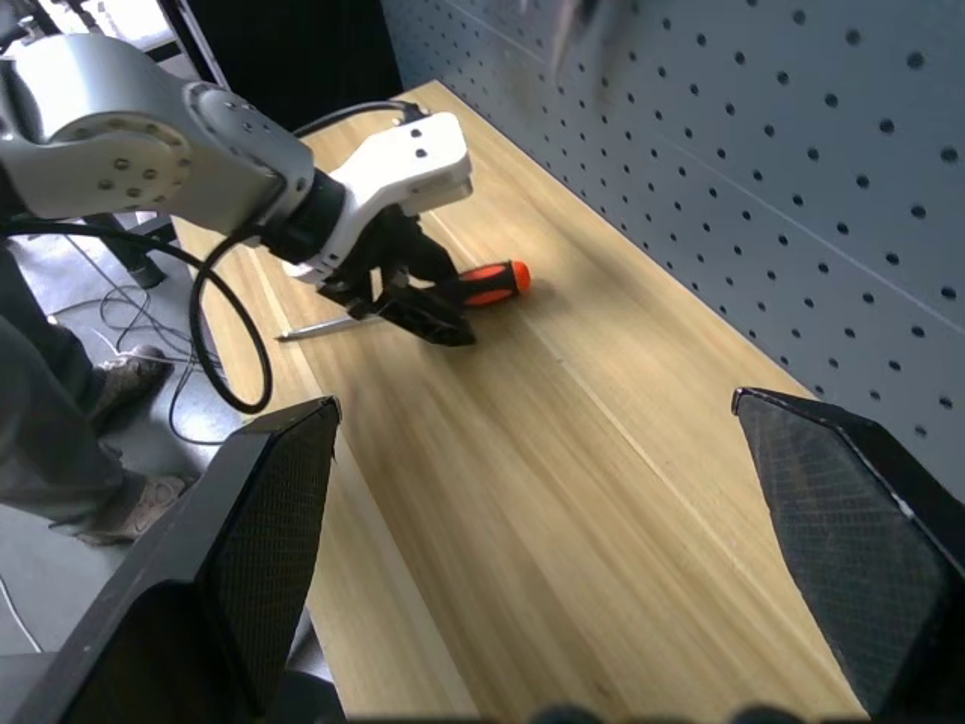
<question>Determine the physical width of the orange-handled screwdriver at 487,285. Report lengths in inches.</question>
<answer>1.0 inches</answer>
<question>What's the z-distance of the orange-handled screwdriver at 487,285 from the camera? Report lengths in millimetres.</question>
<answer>389 millimetres</answer>
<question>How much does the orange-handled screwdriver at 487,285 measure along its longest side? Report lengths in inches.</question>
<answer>2.3 inches</answer>
